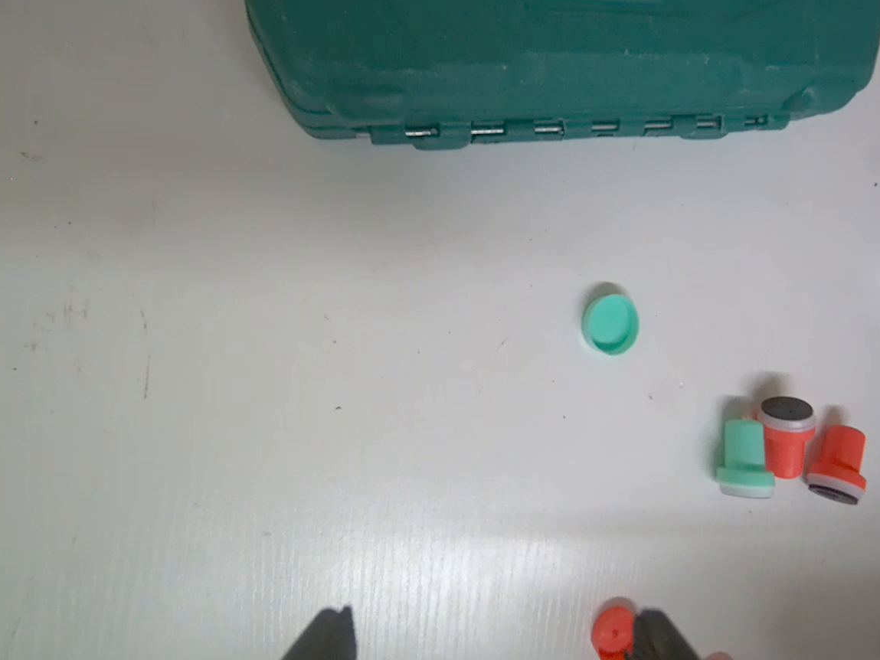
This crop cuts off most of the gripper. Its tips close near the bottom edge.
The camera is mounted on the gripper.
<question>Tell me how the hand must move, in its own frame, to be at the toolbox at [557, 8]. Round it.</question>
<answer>right: 2 centimeters, up: 11 centimeters, forward: 14 centimeters</answer>
